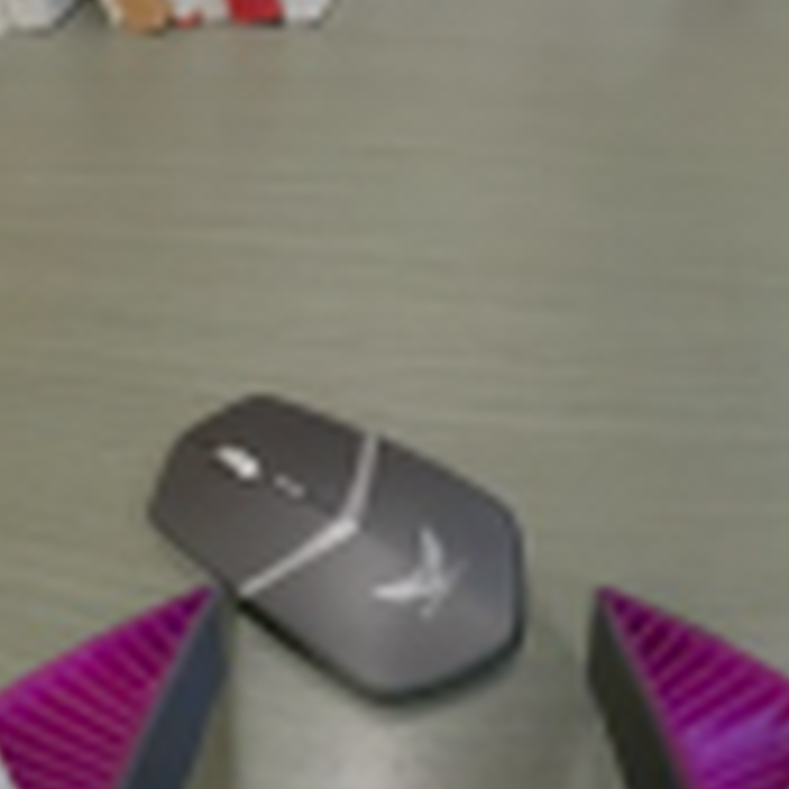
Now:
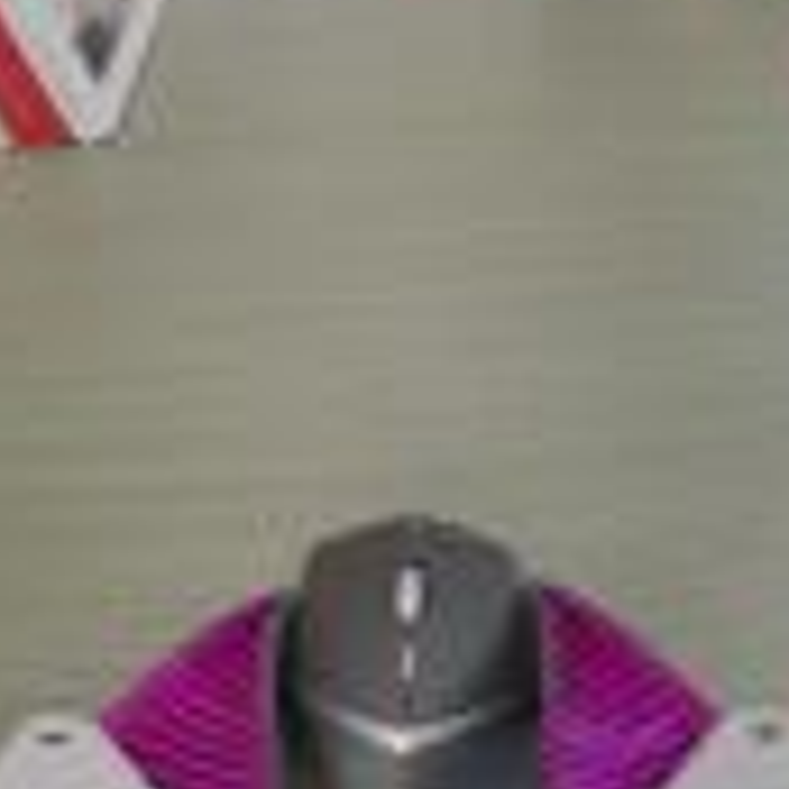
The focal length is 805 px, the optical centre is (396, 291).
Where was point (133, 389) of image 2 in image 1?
[323, 190]
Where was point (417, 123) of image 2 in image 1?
[567, 52]
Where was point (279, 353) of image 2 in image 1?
[447, 181]
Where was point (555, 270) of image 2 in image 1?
[668, 163]
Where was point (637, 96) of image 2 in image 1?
[743, 63]
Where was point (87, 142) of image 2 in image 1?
[295, 23]
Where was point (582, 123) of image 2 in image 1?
[698, 73]
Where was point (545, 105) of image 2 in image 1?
[670, 56]
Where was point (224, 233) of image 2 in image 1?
[407, 100]
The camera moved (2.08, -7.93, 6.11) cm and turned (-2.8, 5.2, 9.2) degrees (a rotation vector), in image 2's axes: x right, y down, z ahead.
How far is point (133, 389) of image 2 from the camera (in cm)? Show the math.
In image 1: (323, 190)
Lens distortion: too large to triangulate
Depth by eye ≈ 24.8 cm
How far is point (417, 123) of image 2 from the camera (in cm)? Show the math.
In image 1: (567, 52)
Lens distortion: too large to triangulate
Depth by eye ≈ 32.2 cm
